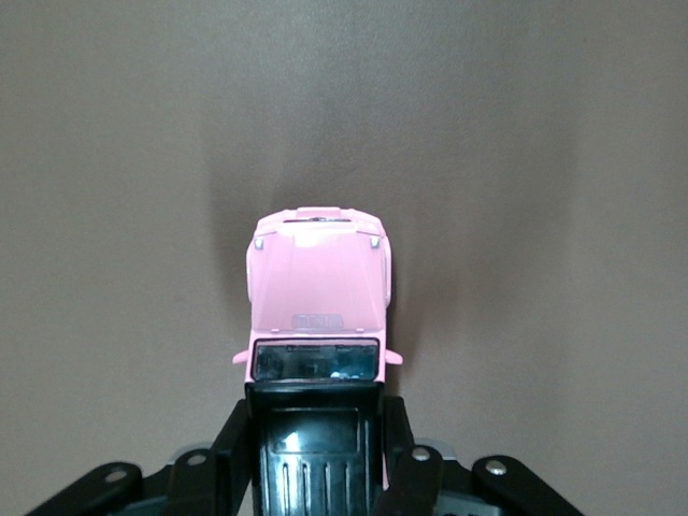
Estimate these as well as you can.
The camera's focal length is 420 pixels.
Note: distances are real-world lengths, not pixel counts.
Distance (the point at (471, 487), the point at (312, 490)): 4.5 cm
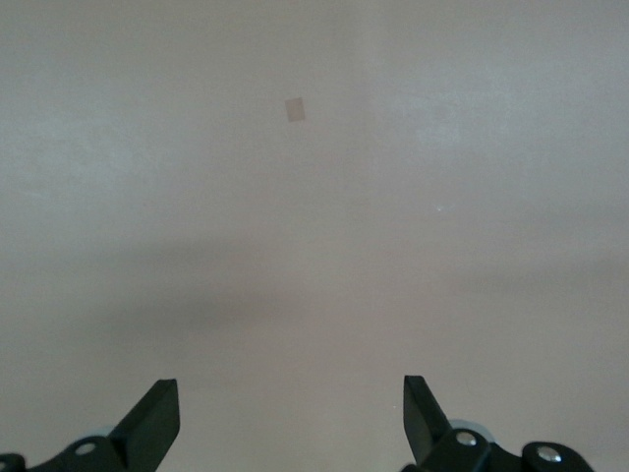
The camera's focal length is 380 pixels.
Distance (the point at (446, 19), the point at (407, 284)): 35.4 cm
